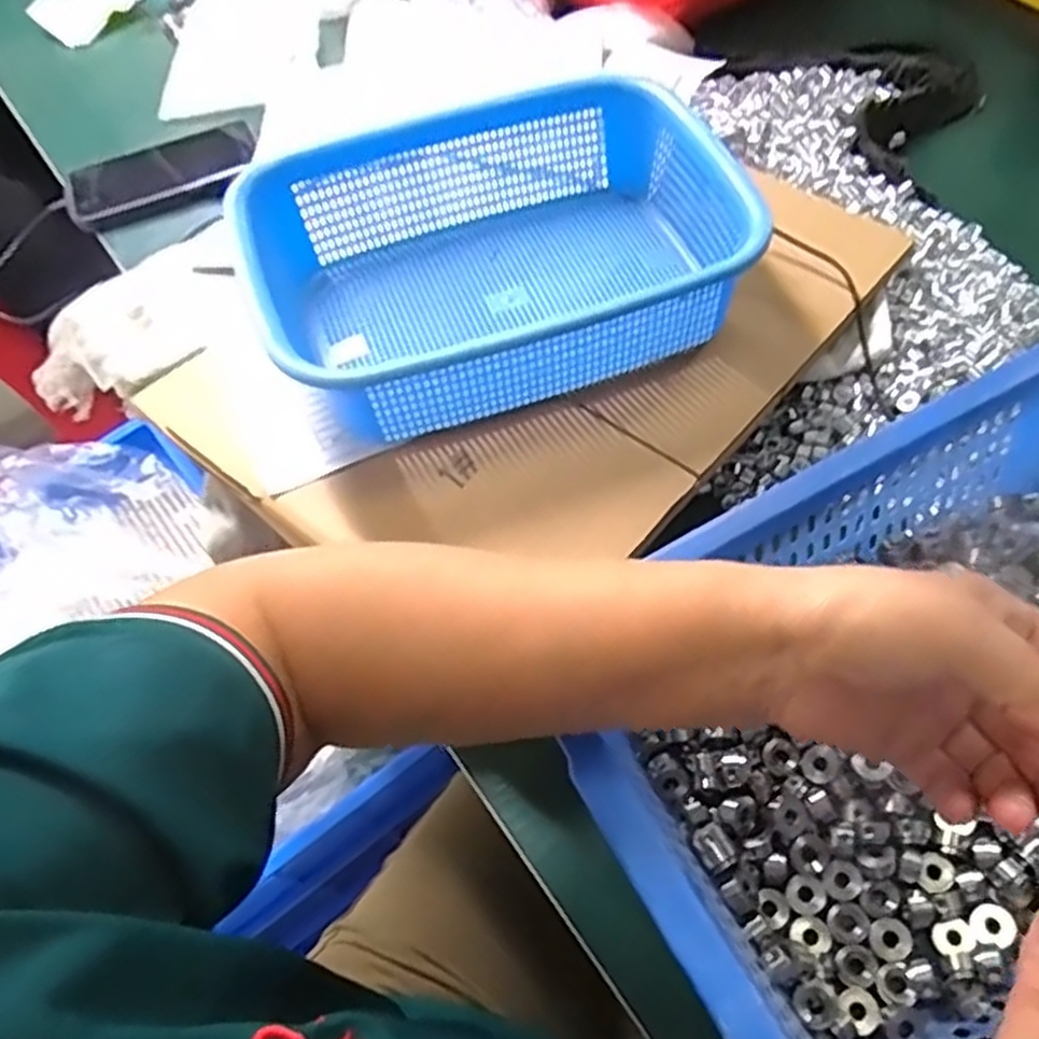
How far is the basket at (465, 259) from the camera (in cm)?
49.0
